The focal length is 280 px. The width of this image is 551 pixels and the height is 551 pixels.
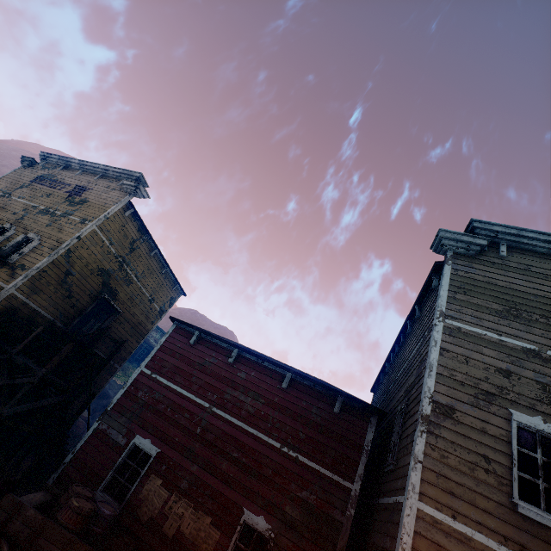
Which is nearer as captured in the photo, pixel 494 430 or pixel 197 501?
pixel 494 430

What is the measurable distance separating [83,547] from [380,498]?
21.7 ft

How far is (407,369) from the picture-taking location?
345 inches

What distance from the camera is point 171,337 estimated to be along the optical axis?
10.8 m

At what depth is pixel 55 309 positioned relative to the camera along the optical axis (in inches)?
487

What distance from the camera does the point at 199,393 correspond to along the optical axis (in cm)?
929

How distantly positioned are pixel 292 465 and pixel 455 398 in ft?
15.5

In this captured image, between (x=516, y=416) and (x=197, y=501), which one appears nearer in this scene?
(x=516, y=416)

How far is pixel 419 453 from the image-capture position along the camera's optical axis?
5254 mm

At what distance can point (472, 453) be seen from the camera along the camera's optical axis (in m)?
5.20

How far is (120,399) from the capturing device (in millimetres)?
9414

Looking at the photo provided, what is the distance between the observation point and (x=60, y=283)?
12227 millimetres

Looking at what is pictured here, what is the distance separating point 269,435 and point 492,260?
8.36 metres

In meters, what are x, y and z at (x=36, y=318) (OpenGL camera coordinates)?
(-10.20, -1.86, -11.77)

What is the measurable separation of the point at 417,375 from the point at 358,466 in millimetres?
3058

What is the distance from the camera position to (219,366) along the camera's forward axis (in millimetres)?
9836

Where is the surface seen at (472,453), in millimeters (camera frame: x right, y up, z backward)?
(3713, -3355, -5199)

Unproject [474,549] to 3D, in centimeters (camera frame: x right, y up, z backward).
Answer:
(319, -439, -441)

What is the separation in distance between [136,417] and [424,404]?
8.54 metres

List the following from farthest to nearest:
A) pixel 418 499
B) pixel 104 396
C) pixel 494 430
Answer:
pixel 104 396 > pixel 494 430 > pixel 418 499

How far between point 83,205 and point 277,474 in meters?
14.7

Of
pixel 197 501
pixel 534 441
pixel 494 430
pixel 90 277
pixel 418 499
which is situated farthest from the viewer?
pixel 90 277

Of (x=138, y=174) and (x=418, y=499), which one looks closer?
(x=418, y=499)
